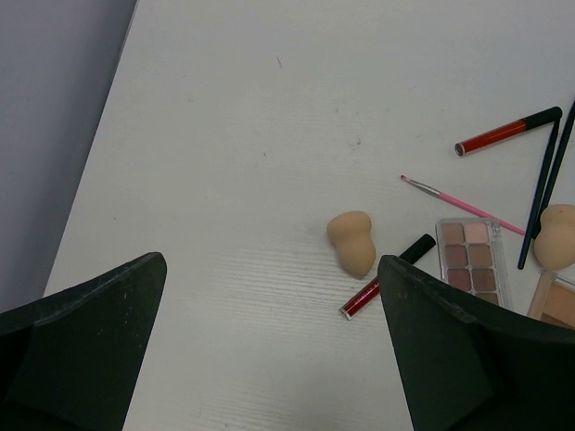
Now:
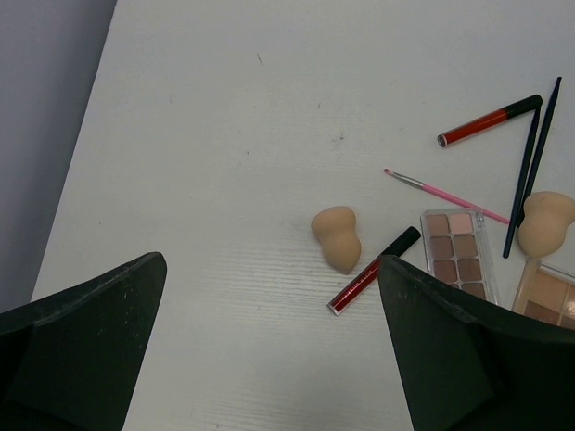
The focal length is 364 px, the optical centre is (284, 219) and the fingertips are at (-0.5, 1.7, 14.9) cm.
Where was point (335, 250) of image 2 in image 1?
[349, 254]
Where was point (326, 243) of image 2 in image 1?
[341, 247]
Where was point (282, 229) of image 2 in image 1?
[297, 232]
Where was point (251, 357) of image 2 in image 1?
[261, 358]
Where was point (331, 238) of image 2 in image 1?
[346, 243]
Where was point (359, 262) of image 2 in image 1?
[373, 268]
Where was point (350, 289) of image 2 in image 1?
[363, 294]
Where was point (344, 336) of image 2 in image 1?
[355, 341]
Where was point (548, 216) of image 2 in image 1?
[565, 229]
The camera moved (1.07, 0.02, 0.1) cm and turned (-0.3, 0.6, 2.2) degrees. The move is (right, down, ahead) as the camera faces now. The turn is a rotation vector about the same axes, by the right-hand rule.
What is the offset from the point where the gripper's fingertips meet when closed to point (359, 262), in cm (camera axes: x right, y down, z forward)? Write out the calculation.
Same point in image 1: (373, 268)
Lens distortion: small
With the camera's turn undone = (373, 268) rotated by (0.3, -0.6, -2.2) degrees = (371, 263)
Parallax in x = 371 - 359 = 12 px
Pixels from centre = 371 - 284 = 87 px
Depth = (focal length * move right - pixels from centre * move ahead) / parallax = (364 * 1.07 - 87 * 0.1) / 12 = (389.48 - 8.7) / 12 = 380.78 / 12 = 31.7 cm
Right of the camera = (x - centre x) * depth / focal length = (359 - 284) * 31.7 / 364 = 6.5 cm
Down from the camera = (y - centre y) * depth / focal length = (262 - 219) * 31.7 / 364 = 3.7 cm
Offset = (right, down, depth) - fingertips = (6.5, 3.7, 31.7) - (-0.5, 1.7, 14.9) = (7.0, 2.0, 16.8) cm
Between the fingers? no
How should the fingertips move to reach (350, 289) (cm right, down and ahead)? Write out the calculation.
Same point in image 1: (363, 294)
Lens distortion: small
With the camera's turn undone = (363, 294) rotated by (0.3, -0.6, -2.2) degrees = (362, 289)
Parallax in x = 362 - 350 = 12 px
Pixels from centre = 362 - 284 = 78 px
Depth = (focal length * move right - pixels from centre * move ahead) / parallax = (364 * 1.07 - 78 * 0.1) / 12 = (389.48 - 7.8) / 12 = 381.68 / 12 = 31.8 cm
Right of the camera = (x - centre x) * depth / focal length = (350 - 284) * 31.8 / 364 = 5.8 cm
Down from the camera = (y - centre y) * depth / focal length = (289 - 219) * 31.8 / 364 = 6.1 cm
Offset = (right, down, depth) - fingertips = (5.8, 6.1, 31.8) - (-0.5, 1.7, 14.9) = (6.3, 4.4, 16.9) cm
Between the fingers? no
